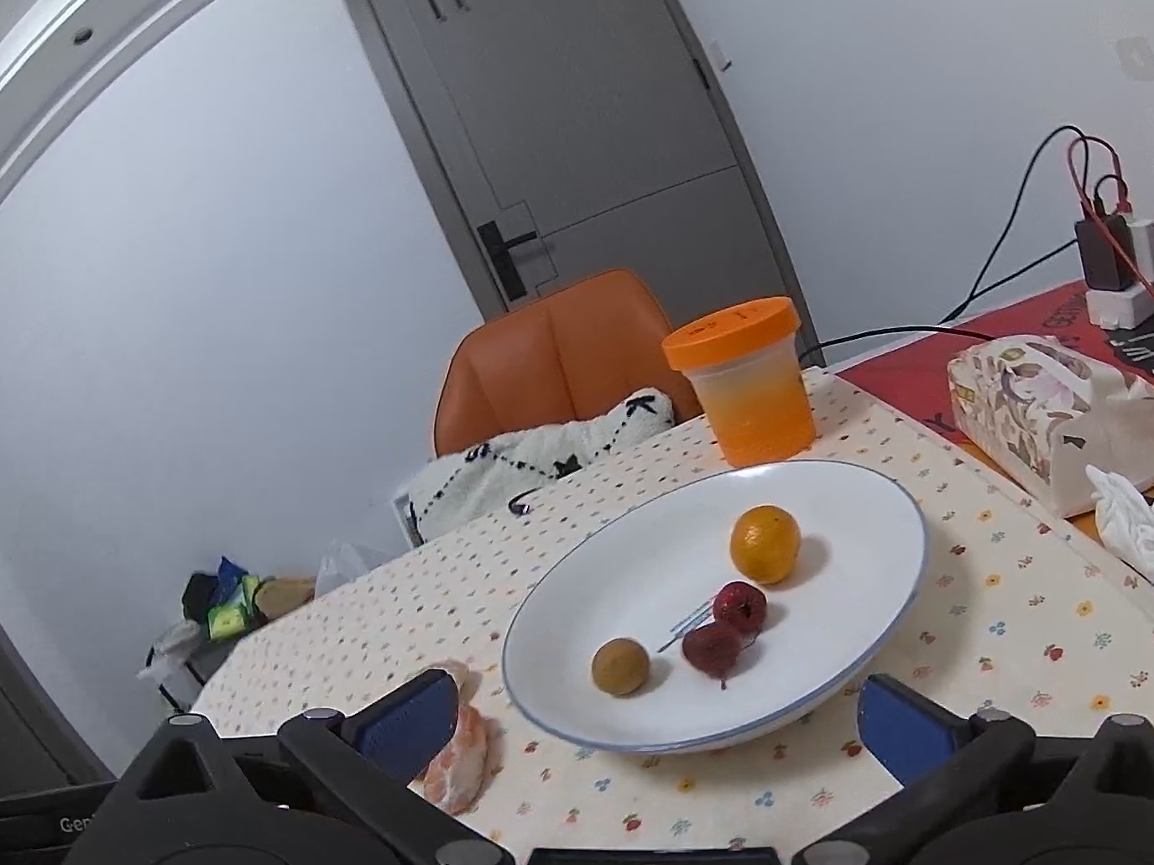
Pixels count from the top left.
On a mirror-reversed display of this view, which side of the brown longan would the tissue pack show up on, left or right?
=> left
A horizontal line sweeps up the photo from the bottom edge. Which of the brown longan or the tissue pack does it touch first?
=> the brown longan
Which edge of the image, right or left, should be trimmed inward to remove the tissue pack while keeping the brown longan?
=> right
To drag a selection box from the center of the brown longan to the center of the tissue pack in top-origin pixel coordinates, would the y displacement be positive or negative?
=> negative
